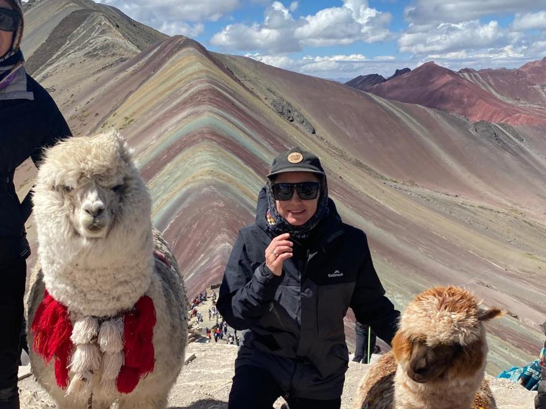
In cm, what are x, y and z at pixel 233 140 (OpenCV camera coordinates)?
(-87, -142, 1327)

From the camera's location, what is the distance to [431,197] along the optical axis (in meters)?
25.4

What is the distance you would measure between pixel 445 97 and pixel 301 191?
191 ft

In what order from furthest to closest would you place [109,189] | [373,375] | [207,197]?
[207,197] > [373,375] > [109,189]

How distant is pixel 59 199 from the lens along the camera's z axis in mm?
2406

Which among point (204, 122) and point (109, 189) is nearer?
point (109, 189)

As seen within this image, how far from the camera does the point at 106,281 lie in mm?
2483

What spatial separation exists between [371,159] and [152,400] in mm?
29267

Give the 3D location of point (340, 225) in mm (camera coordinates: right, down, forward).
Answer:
(319, 102, 2748)

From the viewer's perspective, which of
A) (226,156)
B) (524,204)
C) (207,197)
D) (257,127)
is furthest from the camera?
(524,204)

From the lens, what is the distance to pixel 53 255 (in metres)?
2.48

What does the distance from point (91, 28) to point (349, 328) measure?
40703 millimetres

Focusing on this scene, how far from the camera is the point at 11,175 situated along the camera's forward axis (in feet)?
8.76

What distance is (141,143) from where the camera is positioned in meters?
14.8

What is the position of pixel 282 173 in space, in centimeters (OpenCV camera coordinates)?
(5, -14, 261)

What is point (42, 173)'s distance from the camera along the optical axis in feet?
8.01

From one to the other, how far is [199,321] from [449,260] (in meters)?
9.91

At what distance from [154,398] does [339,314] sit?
3.39 ft

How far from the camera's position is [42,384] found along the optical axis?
2824 mm

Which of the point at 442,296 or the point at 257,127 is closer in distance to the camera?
the point at 442,296

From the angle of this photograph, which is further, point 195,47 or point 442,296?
point 195,47

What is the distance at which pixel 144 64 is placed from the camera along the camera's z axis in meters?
27.7

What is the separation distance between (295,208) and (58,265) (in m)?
1.06
